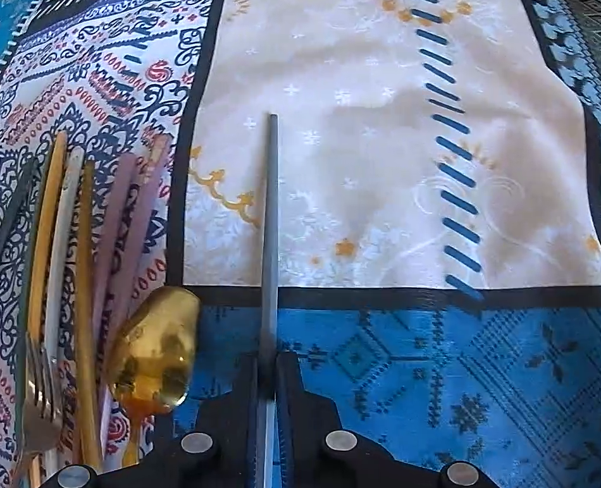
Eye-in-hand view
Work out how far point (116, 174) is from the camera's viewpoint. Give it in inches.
around 6.0 in
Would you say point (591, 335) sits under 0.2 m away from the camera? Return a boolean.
true
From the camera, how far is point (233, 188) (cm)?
around 14.4 cm
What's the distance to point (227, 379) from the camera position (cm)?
around 12.8 cm
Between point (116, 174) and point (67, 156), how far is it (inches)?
around 1.7 in
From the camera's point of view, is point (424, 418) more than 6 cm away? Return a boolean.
true
